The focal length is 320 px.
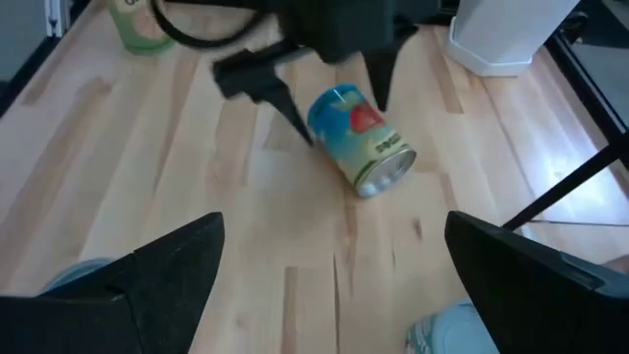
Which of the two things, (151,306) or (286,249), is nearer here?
(151,306)

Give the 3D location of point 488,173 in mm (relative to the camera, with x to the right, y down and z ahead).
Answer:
(200, -4, 361)

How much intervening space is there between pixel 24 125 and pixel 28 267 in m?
0.170

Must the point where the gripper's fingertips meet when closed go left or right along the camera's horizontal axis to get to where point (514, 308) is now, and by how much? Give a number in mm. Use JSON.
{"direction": "right", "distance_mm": 39}

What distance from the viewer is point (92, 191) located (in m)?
0.305

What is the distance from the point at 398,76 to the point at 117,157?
35.9 centimetres

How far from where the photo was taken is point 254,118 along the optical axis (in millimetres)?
375

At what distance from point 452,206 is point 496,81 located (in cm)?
24.0

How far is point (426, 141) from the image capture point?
1.246ft

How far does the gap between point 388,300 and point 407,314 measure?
0.060ft

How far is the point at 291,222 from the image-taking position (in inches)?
12.03

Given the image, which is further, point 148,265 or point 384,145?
point 384,145

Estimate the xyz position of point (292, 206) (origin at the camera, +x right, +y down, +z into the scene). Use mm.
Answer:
(-19, 28, 316)

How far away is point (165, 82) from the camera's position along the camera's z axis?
39.7cm

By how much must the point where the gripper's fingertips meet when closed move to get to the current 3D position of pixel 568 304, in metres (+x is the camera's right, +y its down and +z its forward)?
(0.041, 0.007, -0.045)

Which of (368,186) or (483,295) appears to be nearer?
(483,295)

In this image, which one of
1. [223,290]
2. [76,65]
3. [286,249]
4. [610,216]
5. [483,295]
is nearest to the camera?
[483,295]

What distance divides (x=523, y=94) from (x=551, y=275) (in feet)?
1.541

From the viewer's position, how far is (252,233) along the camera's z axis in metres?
0.296

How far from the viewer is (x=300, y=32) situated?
0.713 ft

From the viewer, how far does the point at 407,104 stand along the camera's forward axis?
412 mm

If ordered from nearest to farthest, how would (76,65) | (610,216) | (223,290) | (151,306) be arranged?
(151,306) < (223,290) < (610,216) < (76,65)

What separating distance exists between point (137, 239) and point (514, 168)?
40.2 cm

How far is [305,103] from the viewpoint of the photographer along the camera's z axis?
0.396m

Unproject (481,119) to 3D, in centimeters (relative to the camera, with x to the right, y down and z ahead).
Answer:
(21.6, -7.4, 40.9)

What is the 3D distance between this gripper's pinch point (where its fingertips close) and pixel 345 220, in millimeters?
205

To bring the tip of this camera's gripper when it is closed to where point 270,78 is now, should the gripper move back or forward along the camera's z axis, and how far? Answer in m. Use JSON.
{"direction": "forward", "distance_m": 0.123}
